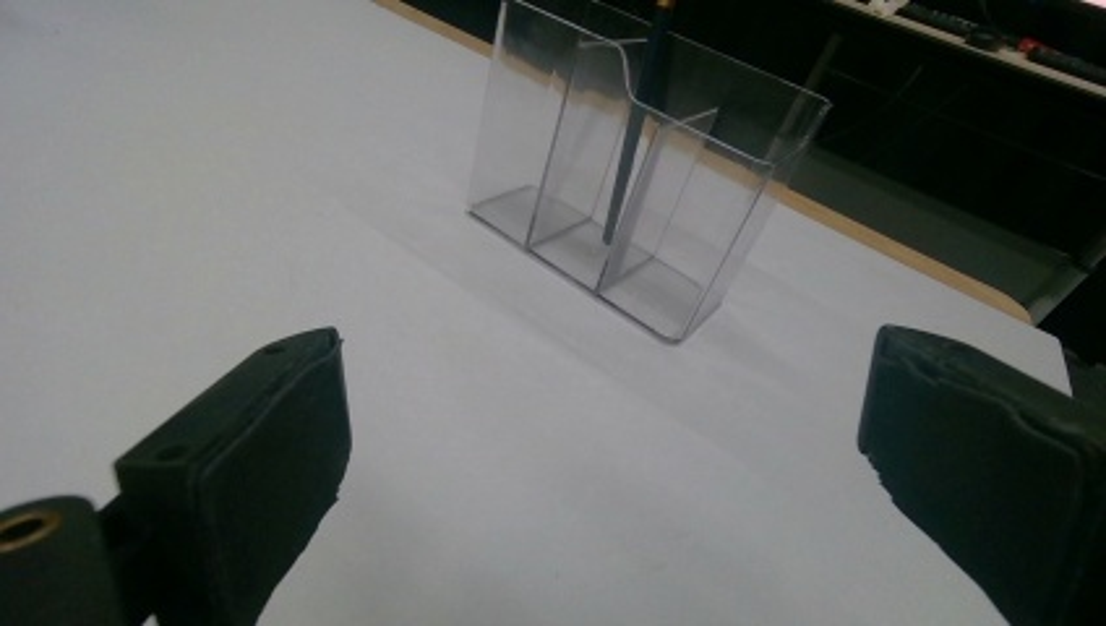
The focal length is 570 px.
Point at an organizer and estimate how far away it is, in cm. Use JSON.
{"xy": [731, 121], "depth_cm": 24.7}
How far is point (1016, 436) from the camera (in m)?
0.063
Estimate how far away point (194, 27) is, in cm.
38.3
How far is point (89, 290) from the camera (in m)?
0.188
